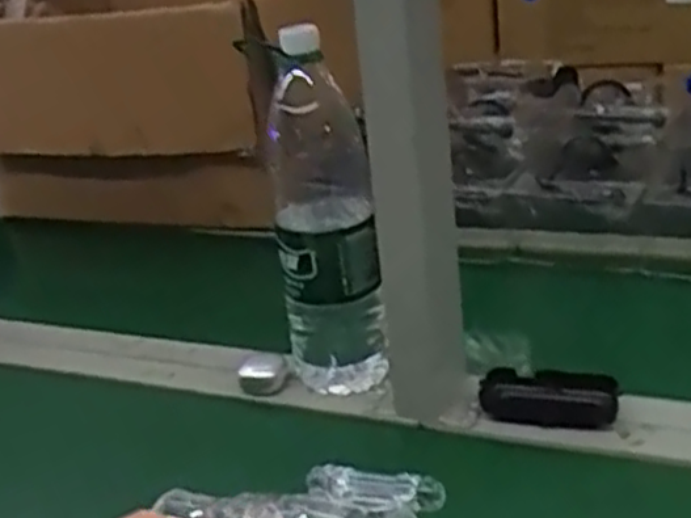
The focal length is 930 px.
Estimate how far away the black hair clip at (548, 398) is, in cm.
78.3
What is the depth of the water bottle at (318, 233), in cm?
80.6
